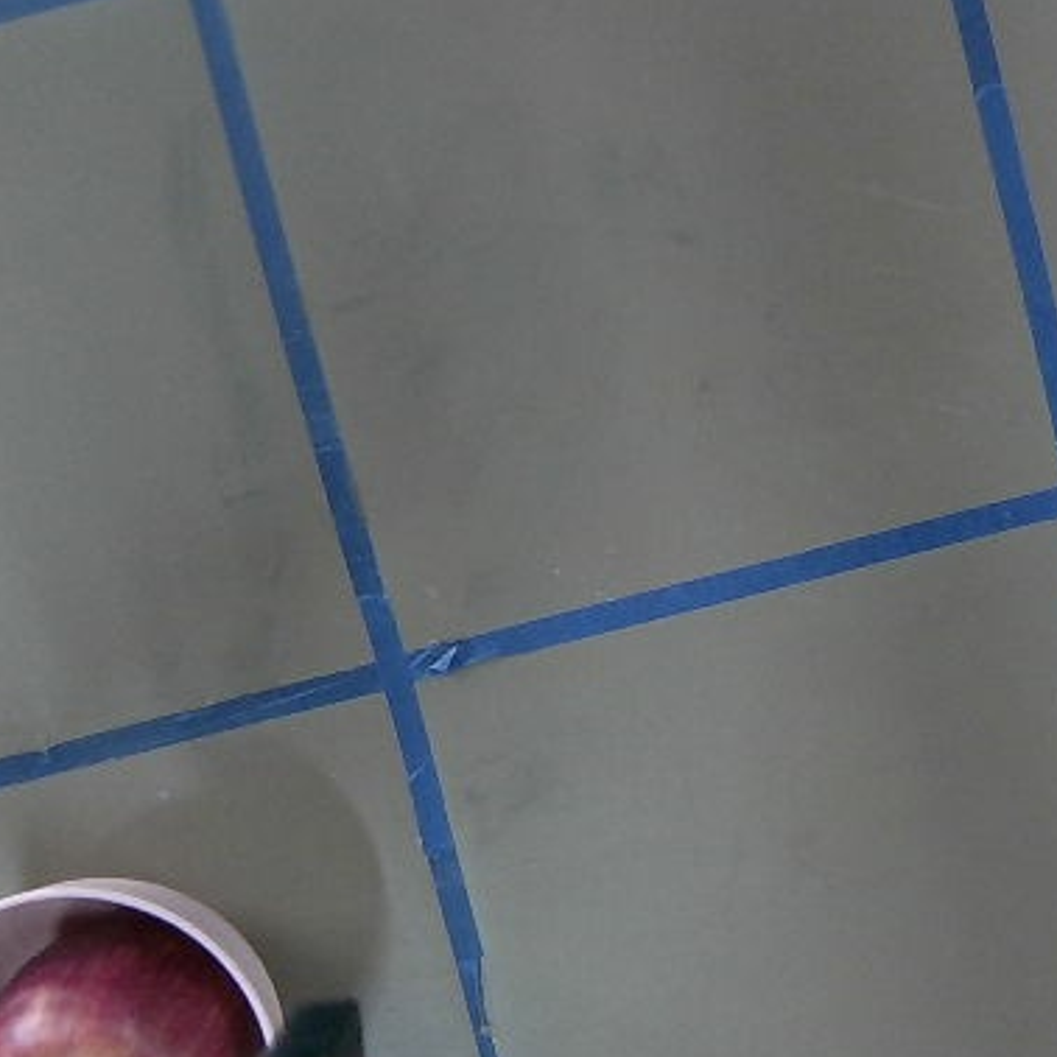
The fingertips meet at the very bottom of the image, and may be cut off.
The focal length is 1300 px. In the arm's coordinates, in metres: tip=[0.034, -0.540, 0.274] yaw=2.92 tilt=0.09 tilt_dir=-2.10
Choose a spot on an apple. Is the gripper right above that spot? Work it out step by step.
Apple: at (118, 1044)
Where the gripper would land: (676, 721)
Gap right in the picture ≈ -0.161 m
Gap up in the picture ≈ -0.079 m
Picture right, in the arm's axes = (cos(yaw), sin(yaw)) = (cos(2.92), sin(2.92)) = (-0.976, 0.220)
Picture up, in the arm's axes = (-sin(yaw), cos(yaw)) = (-0.220, -0.976)
Move = gap right × picture right + gap up × picture up = -0.161 × (-0.976, 0.220) + (-0.079) × (-0.220, -0.976) = (0.175, 0.042) m
New position = tip + move = (0.034, -0.540) + (0.175, 0.042) = (0.209, -0.498) m
Distance to move = √(0.175² + 0.042²) = 0.180 m
Lined up (within 0.02 m)? 0.180 ≥ 0.02, so no
